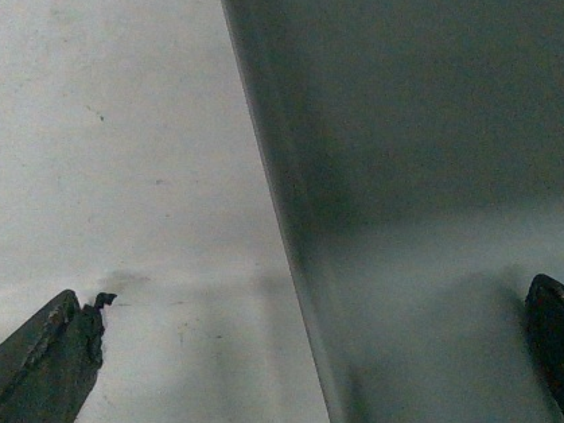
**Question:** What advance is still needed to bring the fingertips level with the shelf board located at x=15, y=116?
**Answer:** 4.6 centimeters

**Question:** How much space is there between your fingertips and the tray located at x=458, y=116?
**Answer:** 6.2 centimeters

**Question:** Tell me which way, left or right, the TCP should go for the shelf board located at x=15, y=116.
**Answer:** Left

